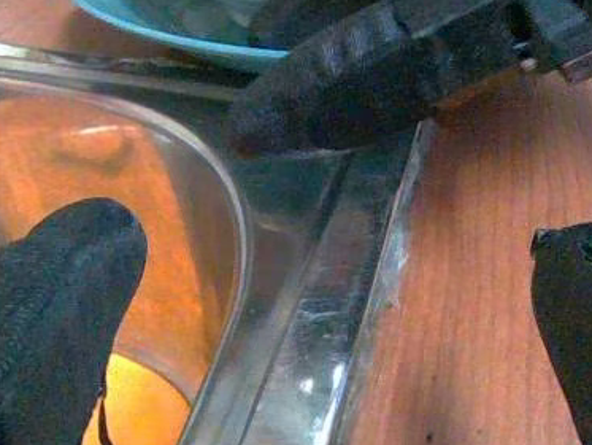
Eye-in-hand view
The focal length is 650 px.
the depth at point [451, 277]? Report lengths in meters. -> 0.179
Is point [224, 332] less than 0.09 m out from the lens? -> No
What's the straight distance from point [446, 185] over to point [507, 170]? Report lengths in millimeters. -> 23
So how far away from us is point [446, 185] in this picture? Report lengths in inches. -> 8.3
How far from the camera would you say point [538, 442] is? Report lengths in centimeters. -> 14.1
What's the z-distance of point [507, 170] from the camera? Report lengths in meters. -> 0.216
